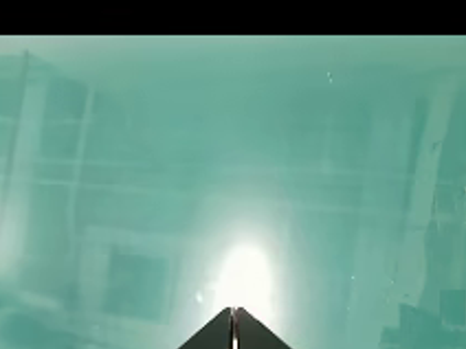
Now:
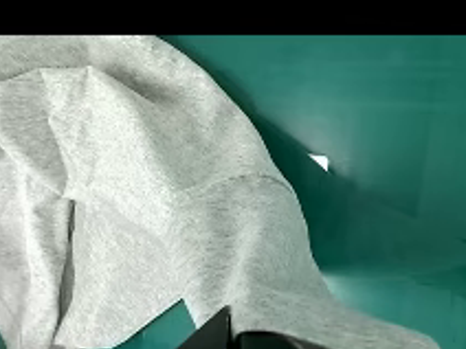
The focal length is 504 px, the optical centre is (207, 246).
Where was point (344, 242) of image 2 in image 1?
hidden
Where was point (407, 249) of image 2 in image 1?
hidden
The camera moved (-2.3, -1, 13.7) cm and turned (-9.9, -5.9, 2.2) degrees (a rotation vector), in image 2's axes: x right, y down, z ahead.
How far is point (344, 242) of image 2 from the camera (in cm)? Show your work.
Same point in image 1: hidden, so can't triangulate
Depth ≈ 32.2 cm
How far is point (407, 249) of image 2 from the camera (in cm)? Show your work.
Same point in image 1: hidden, so can't triangulate
Depth ≈ 30.4 cm
